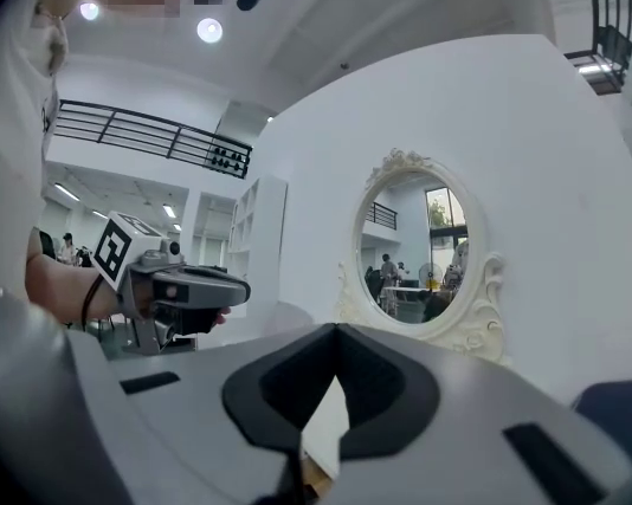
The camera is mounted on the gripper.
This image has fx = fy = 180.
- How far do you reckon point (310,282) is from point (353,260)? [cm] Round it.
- Around 37 cm.
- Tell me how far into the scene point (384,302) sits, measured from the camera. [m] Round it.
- Around 0.67 m.
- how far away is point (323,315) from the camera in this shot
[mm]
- Around 923 mm.
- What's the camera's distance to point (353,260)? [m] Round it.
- Around 0.77 m.
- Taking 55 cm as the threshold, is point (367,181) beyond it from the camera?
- Yes.
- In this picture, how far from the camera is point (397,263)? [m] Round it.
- Around 0.65 m.
